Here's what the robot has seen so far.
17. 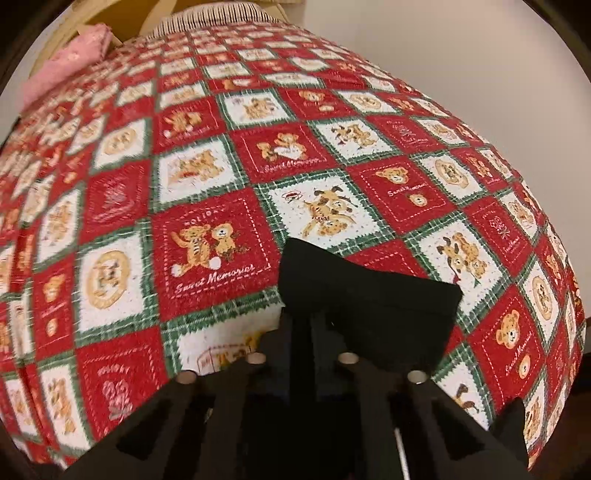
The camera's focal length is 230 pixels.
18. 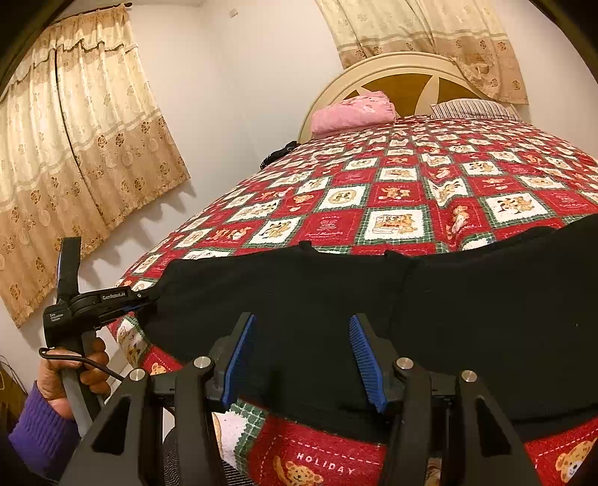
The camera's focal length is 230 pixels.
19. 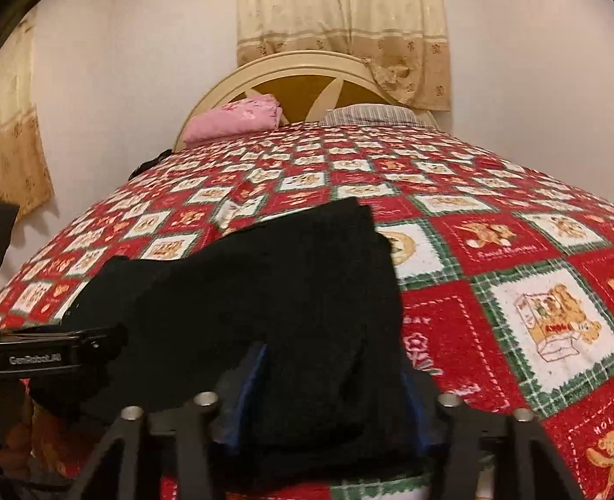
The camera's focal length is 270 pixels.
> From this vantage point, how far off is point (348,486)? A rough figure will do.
Depth: 72 mm.
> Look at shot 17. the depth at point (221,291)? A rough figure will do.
140 mm or so.
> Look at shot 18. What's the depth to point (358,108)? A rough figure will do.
Roughly 1183 mm from the viewpoint.
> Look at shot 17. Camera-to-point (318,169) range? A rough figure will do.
Looks like 207 mm.
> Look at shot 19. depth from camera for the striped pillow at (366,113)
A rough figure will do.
It's about 1350 mm away.
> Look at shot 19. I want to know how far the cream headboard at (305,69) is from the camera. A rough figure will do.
Its depth is about 1470 mm.
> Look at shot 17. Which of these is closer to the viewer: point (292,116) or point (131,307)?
Going with point (131,307).
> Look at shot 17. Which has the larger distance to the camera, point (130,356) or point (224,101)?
That's point (224,101).
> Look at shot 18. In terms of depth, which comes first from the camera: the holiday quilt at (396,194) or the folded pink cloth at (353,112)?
The holiday quilt is closest.
